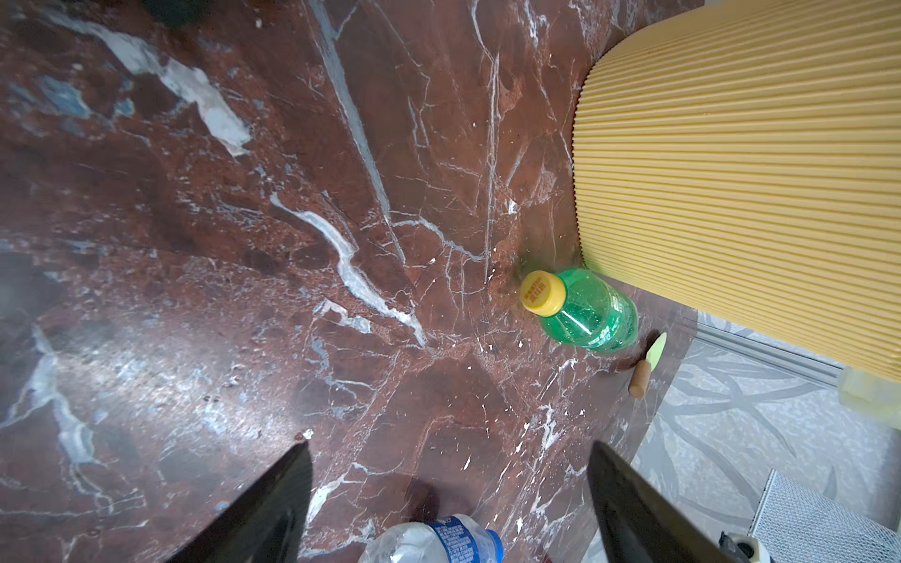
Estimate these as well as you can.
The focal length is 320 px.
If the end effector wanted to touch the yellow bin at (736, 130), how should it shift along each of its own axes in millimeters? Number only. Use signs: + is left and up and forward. (-169, +79, +136)
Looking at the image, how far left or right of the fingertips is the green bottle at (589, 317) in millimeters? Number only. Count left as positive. -112
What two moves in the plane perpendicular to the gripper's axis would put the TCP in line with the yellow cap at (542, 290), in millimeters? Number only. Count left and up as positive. (-70, -21)
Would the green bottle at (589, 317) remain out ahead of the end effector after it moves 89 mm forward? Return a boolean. True
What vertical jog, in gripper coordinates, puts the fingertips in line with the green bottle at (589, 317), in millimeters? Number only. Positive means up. -47
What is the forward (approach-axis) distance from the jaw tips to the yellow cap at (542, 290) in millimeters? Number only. 140
